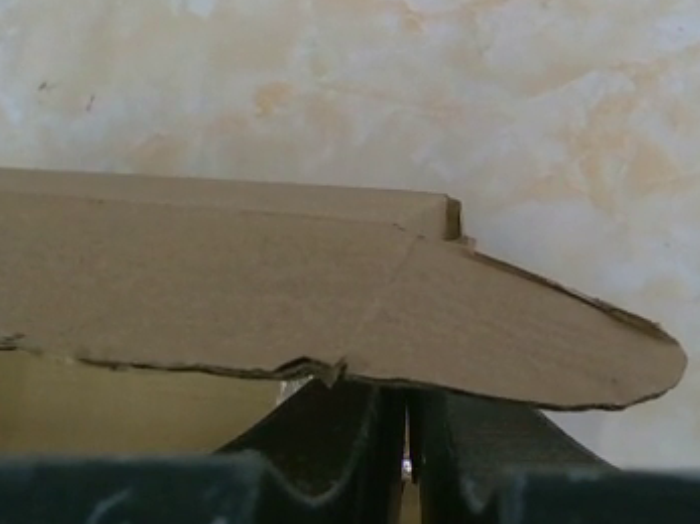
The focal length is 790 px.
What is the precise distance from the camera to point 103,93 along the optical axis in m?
0.32

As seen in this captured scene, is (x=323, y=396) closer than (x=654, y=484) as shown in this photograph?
No

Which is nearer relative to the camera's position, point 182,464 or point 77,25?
point 182,464

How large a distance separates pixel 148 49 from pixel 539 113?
0.511 ft

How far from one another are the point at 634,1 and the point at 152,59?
0.18 meters

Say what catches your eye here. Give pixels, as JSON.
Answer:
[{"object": "paper box", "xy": [232, 285]}]

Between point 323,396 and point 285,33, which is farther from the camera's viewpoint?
point 285,33

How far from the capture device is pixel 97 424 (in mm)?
248

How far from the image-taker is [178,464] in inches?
1.39

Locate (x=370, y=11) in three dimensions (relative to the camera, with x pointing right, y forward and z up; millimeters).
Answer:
(8, 295, 95)

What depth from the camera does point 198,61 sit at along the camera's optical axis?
308 mm

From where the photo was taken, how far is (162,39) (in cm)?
31.5

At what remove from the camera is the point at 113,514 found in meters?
0.03

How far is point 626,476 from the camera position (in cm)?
3.3

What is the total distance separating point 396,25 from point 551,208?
0.09 meters

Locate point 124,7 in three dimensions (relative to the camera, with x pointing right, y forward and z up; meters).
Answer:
(-0.091, 0.323, 0.104)

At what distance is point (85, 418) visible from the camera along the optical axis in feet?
0.82

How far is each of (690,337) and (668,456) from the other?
37 mm
